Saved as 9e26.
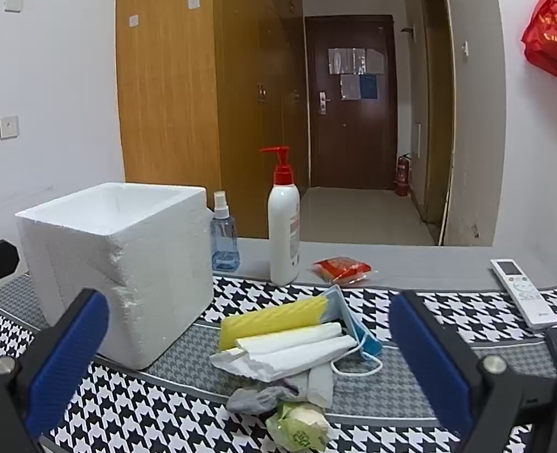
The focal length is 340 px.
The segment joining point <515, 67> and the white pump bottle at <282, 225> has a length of 1248 mm.
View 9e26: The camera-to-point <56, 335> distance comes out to 77 mm.
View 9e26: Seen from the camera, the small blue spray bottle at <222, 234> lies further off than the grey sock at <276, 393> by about 284 mm.
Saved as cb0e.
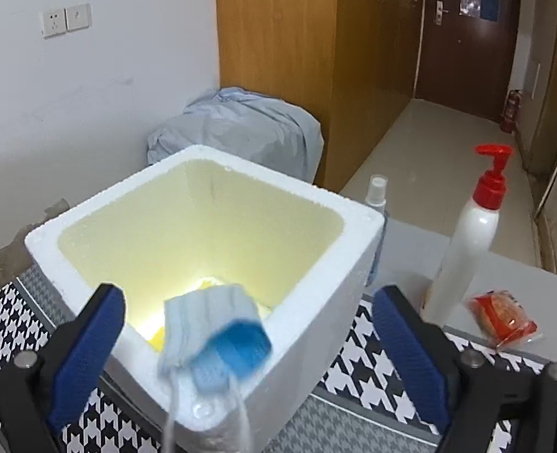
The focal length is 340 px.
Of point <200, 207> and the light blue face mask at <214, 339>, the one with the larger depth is point <200, 207>.
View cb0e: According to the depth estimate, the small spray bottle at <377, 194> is 321 mm from the camera.
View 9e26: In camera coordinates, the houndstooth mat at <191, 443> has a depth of 240 mm.
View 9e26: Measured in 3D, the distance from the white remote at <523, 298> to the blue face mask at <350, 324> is 261 mm.
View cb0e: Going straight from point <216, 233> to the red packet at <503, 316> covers 322 mm.
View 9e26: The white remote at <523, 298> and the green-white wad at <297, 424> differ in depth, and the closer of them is the green-white wad.
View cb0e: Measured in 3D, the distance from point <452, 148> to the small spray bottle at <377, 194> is 2518 mm.
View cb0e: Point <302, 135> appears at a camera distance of 1311 mm.
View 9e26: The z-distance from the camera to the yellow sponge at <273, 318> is 326 mm.
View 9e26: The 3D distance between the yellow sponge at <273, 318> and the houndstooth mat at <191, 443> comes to 145 mm.
